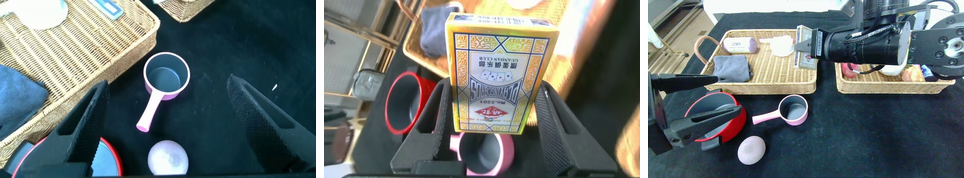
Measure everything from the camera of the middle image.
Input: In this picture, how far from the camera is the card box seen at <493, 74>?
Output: The camera is 11.5 cm from the card box seen at <493, 74>.
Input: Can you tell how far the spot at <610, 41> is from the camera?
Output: The spot at <610, 41> sits about 23.4 cm away.
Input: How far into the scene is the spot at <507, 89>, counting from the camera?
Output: Around 12.4 cm.
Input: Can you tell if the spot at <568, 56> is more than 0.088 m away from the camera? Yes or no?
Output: yes
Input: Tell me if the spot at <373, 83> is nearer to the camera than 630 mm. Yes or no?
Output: no
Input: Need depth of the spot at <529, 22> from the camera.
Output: Around 10.0 cm.
